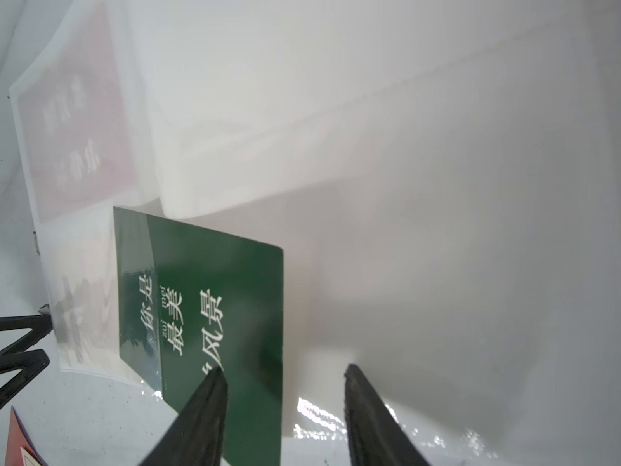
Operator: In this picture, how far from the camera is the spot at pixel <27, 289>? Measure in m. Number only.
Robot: 0.246
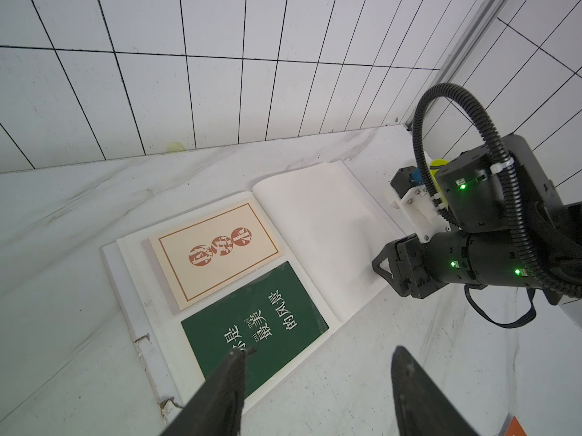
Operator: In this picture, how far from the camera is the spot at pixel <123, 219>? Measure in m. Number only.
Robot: 0.331
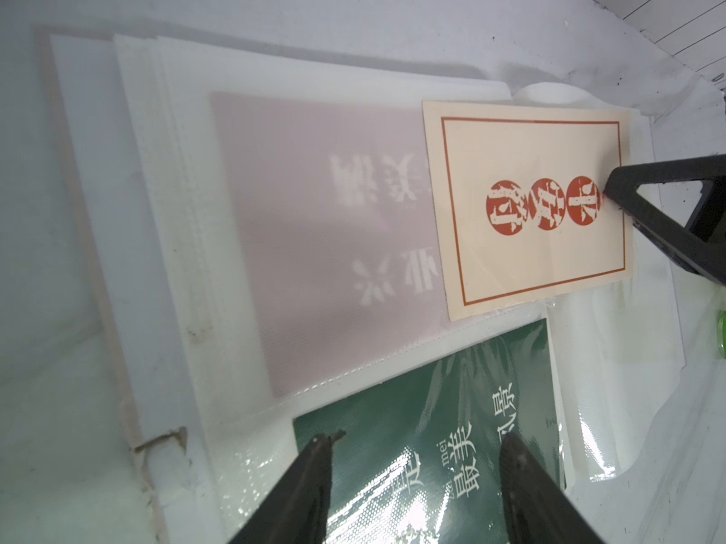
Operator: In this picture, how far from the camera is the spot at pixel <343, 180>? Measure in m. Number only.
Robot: 0.132
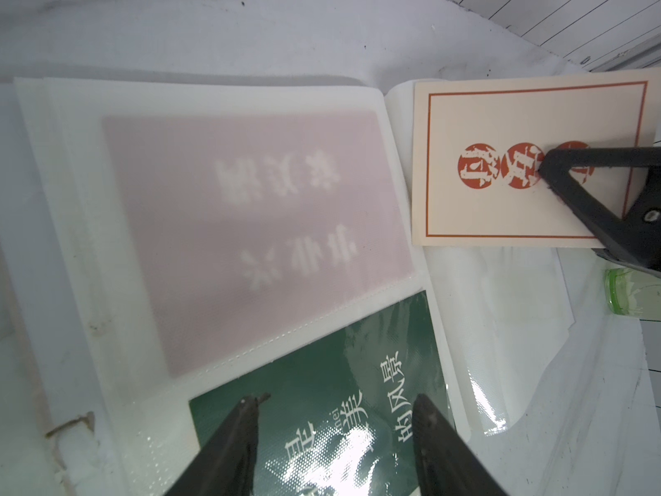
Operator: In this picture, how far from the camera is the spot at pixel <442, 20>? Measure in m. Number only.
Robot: 0.255
